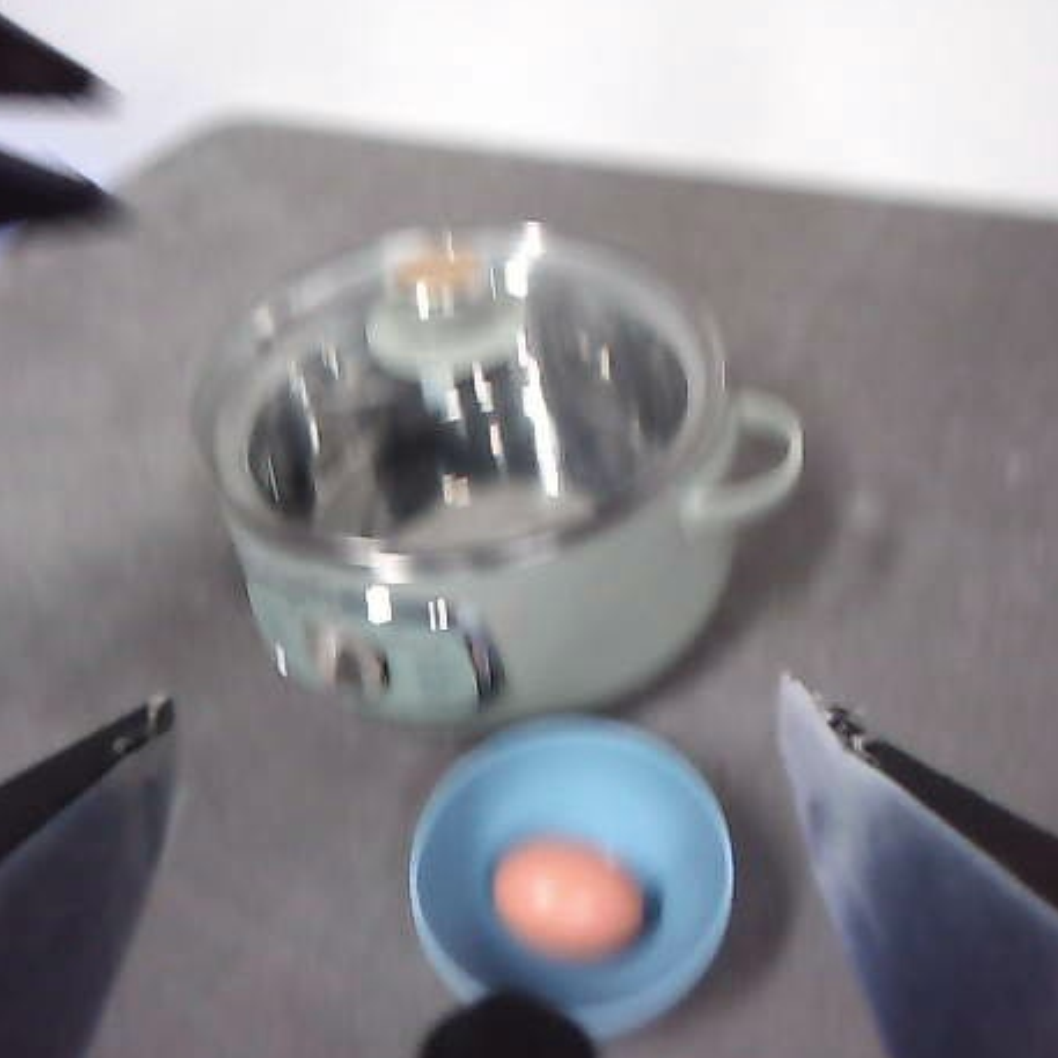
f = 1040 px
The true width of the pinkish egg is 5.9cm.
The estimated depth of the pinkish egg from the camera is 39.7cm.
